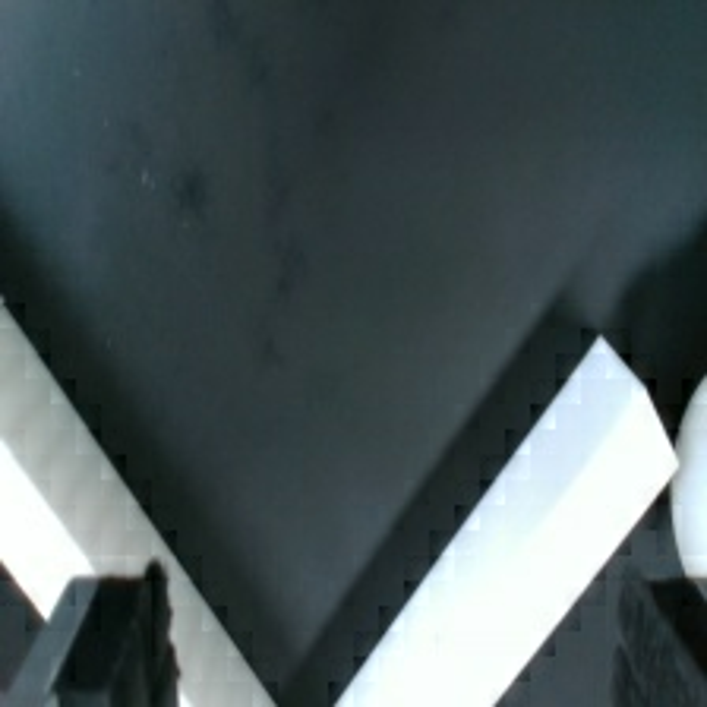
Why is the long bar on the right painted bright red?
It isn't red; it's white.
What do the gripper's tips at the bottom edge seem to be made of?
They look like dark rubber or plastic, though the blur makes it hard to be certain.
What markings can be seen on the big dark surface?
Faint dark smudges and a few pale specks
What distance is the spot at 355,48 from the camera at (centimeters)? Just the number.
16.4
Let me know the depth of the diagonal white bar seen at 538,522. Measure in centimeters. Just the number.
16.5
